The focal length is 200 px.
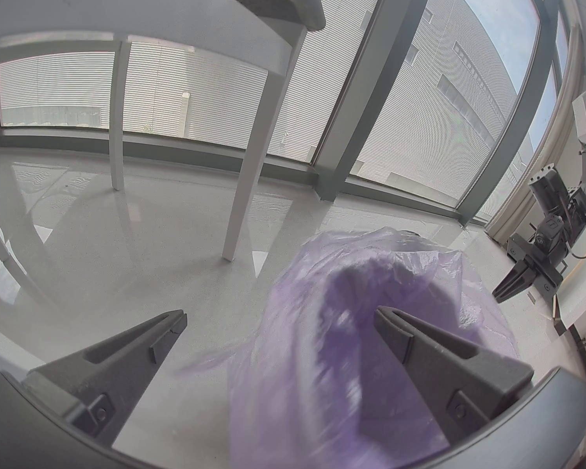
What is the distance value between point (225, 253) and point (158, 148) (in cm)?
44.1

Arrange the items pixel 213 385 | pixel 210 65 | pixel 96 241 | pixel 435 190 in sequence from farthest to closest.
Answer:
1. pixel 435 190
2. pixel 210 65
3. pixel 96 241
4. pixel 213 385

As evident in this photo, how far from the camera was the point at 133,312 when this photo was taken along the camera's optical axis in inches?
10.02

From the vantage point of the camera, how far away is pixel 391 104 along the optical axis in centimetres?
68.2

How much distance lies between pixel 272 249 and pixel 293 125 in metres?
0.466

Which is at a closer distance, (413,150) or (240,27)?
(240,27)

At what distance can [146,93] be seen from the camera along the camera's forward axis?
0.446 meters

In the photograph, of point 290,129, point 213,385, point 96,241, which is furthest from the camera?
point 290,129

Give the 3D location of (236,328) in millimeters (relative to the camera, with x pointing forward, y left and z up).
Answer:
(314, 91, -157)

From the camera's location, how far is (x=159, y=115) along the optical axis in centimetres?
51.3

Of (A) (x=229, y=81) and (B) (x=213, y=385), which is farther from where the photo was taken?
(A) (x=229, y=81)

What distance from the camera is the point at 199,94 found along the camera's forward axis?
513mm

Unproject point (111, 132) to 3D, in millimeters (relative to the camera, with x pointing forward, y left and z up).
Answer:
(313, 408, 221)

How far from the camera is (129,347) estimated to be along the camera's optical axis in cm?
5.2

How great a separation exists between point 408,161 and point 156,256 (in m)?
1.086

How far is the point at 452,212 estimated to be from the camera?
4.162ft

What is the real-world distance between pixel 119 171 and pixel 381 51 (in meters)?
0.807

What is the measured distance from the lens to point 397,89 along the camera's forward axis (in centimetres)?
63.9

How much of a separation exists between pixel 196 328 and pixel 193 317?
0.018 meters

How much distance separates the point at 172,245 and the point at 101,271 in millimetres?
147

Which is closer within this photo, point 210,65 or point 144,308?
point 144,308

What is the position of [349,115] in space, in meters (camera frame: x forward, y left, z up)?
(0.578, -0.189, 0.376)

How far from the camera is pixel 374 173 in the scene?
0.896 metres
